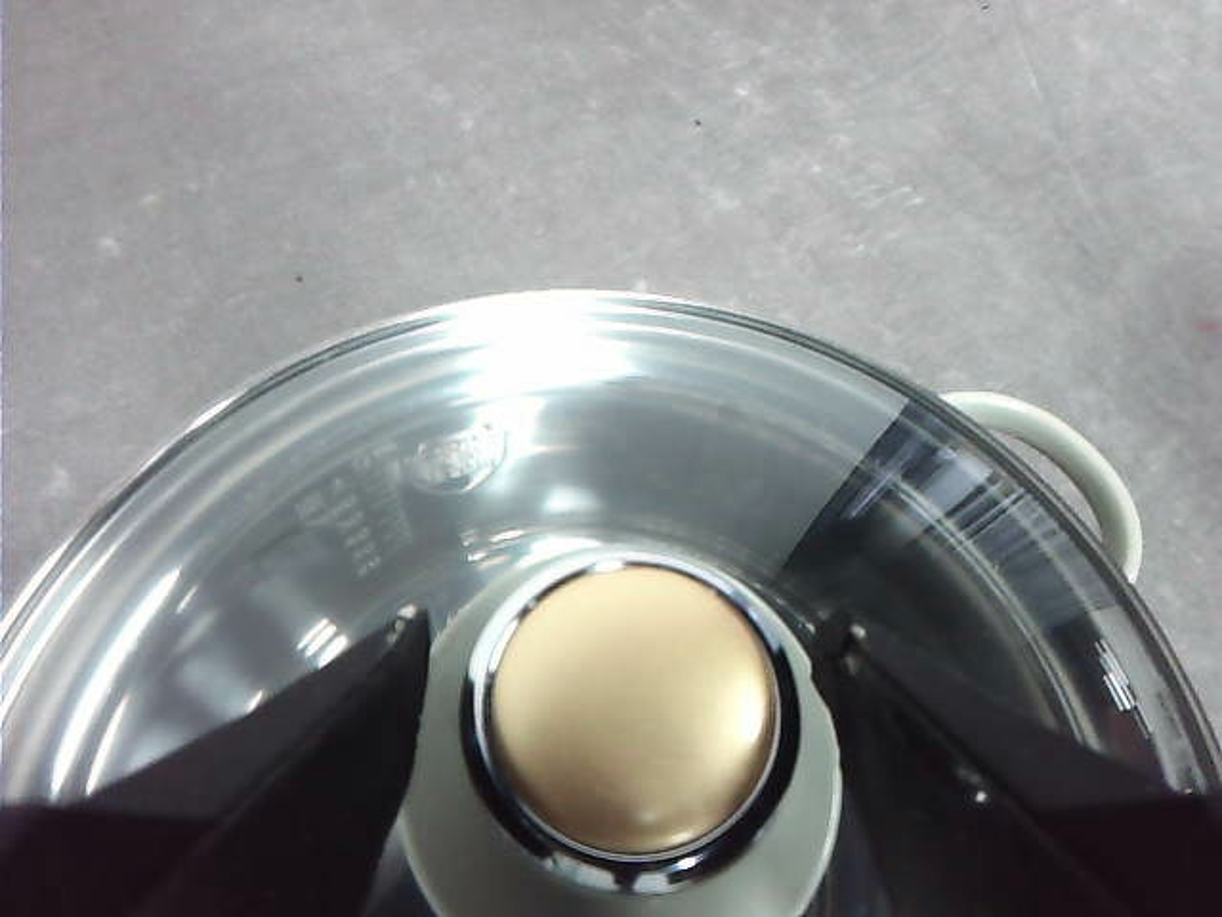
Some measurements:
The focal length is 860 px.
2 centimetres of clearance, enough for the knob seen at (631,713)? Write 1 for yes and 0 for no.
0
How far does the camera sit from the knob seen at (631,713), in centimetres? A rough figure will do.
12 centimetres
